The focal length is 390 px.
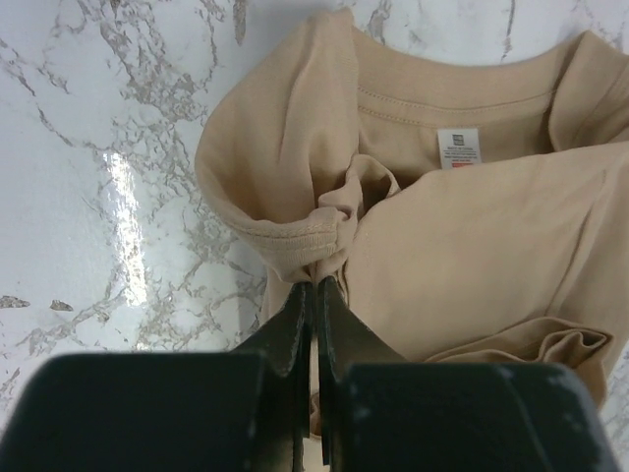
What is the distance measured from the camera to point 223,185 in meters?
0.16

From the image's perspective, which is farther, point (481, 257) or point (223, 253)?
point (481, 257)

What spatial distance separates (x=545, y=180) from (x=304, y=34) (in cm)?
14.5

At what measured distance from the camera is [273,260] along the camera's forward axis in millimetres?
142

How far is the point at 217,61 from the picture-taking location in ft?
0.54

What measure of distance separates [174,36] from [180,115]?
0.103 feet

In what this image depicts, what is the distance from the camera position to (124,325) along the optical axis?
189 millimetres

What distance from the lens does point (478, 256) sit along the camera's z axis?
0.712ft

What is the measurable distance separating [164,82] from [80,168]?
0.05 m

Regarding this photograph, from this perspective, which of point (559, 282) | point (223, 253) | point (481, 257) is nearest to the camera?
point (223, 253)

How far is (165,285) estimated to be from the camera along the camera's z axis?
0.616 feet

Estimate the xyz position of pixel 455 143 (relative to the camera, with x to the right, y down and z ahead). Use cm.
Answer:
(7.0, -4.9, 20.0)

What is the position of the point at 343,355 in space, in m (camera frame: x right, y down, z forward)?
(0.005, 0.024, 0.077)

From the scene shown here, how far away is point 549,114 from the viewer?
21.1cm

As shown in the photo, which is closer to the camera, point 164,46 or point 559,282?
point 164,46

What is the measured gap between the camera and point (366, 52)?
176mm

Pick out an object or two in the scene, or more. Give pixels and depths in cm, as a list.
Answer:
- bunched sleeve hem [295,234]: 13.7 cm

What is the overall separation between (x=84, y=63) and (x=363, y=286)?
157 mm
